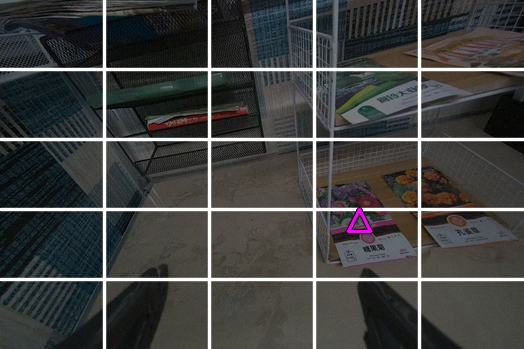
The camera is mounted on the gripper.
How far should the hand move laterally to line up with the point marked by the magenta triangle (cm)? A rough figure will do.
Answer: 19 cm right
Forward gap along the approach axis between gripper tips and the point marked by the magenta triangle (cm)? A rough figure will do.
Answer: about 23 cm
